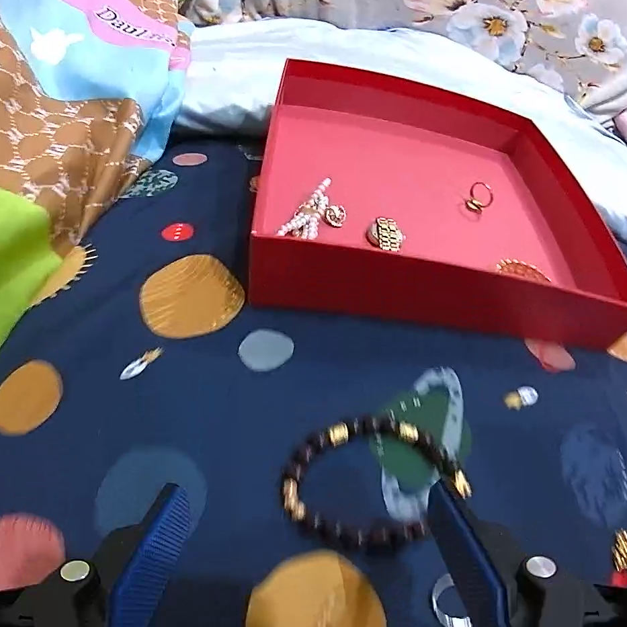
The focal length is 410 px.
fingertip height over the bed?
1.7 cm
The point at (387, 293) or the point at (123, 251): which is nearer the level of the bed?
The point at (123, 251)
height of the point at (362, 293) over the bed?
1.9 cm
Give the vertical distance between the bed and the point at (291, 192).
1.8 cm
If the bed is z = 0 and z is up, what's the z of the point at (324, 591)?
0.0 cm
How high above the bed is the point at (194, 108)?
3.5 cm
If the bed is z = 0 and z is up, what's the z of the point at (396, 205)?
1.6 cm
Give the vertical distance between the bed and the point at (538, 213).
2.2 cm
